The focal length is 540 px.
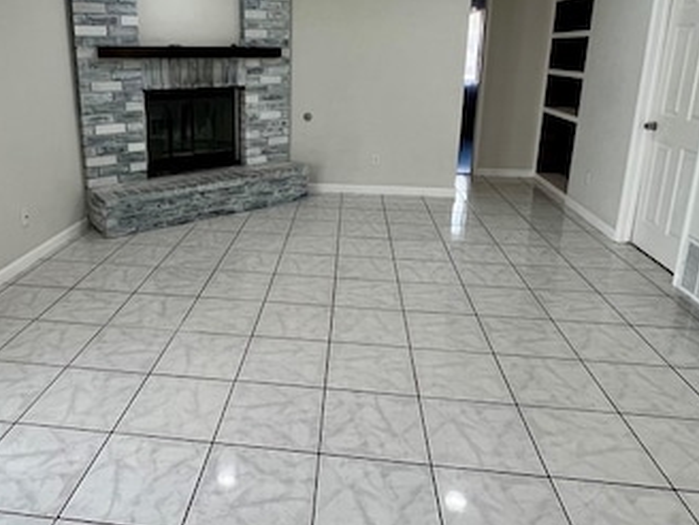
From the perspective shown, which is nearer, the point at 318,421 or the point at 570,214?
the point at 318,421

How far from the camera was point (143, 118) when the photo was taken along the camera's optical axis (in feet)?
13.3

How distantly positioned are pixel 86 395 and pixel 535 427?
1.77 m

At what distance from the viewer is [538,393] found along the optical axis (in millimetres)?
2491

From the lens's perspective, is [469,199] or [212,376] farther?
[469,199]

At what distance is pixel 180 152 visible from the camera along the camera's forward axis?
446 cm

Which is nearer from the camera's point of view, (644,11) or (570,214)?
(644,11)

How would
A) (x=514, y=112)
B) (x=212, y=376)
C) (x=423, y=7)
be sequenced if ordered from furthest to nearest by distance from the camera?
(x=514, y=112) > (x=423, y=7) > (x=212, y=376)

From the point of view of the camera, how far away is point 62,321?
2.74 m

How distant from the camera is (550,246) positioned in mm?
4200

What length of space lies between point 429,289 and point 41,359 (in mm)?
2131

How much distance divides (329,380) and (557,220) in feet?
10.2

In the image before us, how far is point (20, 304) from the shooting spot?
2875 mm

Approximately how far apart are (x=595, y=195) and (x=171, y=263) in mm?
3390

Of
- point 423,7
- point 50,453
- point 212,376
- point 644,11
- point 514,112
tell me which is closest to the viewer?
point 50,453

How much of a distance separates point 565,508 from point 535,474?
0.15 metres

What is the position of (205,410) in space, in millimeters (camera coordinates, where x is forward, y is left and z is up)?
(2192, 584, -567)

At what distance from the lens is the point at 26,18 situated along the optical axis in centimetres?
299

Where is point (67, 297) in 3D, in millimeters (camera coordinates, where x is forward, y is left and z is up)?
(2975, 1622, -192)

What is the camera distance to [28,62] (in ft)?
10.1

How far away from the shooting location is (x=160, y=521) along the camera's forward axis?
1.71 m

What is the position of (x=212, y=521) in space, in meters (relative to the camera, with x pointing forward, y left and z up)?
(1.74, 0.43, -0.77)

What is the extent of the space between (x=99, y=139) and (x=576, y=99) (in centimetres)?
440
